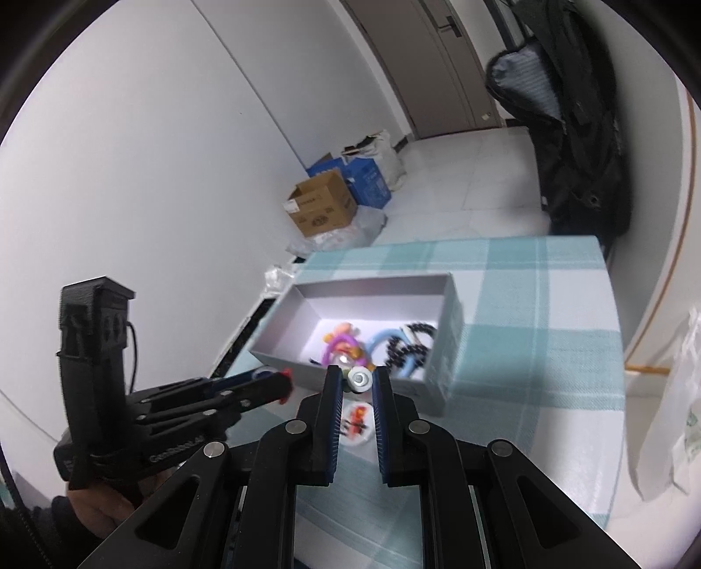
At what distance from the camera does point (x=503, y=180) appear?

112.5 cm

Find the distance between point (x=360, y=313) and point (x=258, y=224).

102.1 cm

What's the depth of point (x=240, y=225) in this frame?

106.1 cm

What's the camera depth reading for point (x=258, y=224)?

113.0 cm

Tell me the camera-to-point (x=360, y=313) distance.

29.3 cm

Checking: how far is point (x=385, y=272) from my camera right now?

34.4 cm

